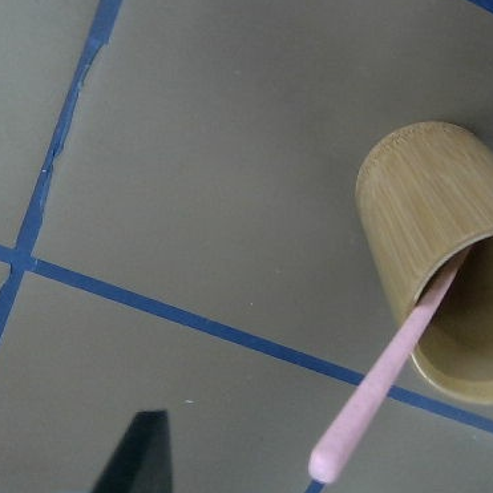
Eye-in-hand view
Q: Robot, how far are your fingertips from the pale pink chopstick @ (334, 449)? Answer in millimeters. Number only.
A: 13
